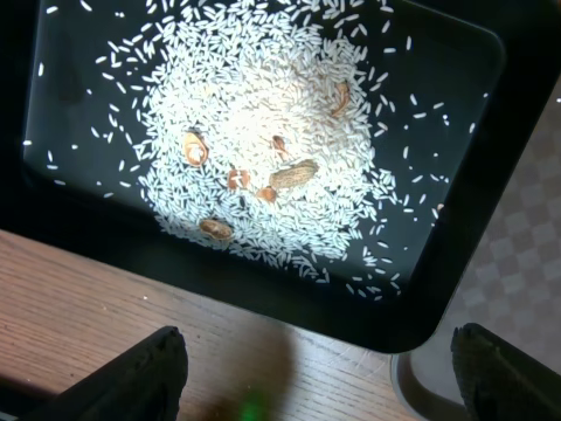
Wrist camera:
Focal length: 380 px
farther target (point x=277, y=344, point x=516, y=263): point x=277, y=344
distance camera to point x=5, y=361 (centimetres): 29
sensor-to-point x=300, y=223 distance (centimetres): 23
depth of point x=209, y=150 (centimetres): 22
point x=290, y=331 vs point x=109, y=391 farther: point x=290, y=331
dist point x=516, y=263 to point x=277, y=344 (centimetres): 16
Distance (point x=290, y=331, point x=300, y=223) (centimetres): 8
